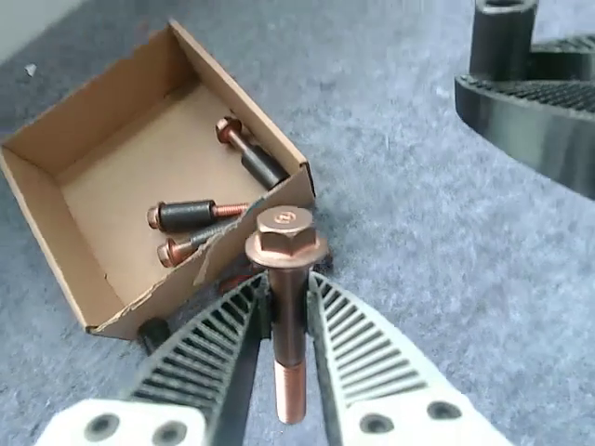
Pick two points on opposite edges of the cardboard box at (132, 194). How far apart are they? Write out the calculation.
Real span ≈ 15.1 cm
Edges: (46, 256), (256, 107)
Span in pixels = √((256 − 46)² + (256 − 107)²) = 257 px
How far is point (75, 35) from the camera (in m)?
0.38
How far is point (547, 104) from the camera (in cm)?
11.5
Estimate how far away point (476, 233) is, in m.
0.26
